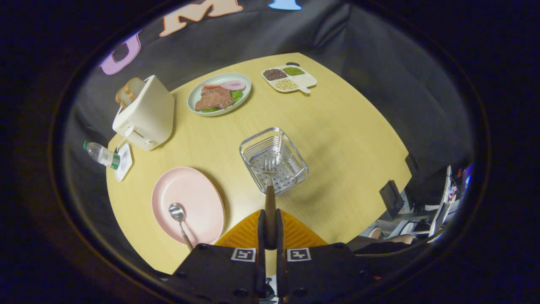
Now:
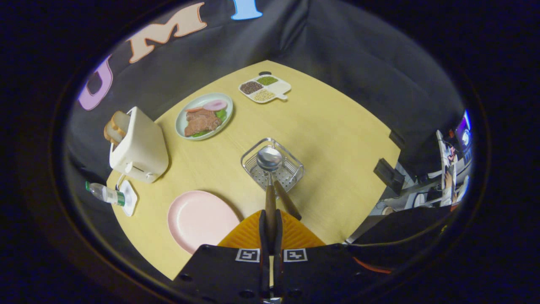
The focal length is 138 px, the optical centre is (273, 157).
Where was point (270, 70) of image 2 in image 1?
[299, 62]
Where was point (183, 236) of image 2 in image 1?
[163, 213]
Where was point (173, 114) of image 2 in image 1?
[189, 87]
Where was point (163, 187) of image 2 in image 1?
[159, 157]
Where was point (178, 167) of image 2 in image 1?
[179, 140]
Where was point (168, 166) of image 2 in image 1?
[170, 136]
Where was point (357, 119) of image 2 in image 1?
[377, 131]
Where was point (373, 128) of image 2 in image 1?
[392, 146]
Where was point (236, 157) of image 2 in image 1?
[238, 140]
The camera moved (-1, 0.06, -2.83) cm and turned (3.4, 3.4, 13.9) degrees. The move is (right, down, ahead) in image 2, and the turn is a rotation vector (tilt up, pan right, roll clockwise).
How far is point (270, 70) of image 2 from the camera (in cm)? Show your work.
In image 1: (299, 62)
Lens distortion: too large to triangulate
Depth by eye ≈ 55.0 cm
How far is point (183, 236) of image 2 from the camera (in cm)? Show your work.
In image 1: (163, 213)
Lens distortion: too large to triangulate
Depth by eye ≈ 23.2 cm
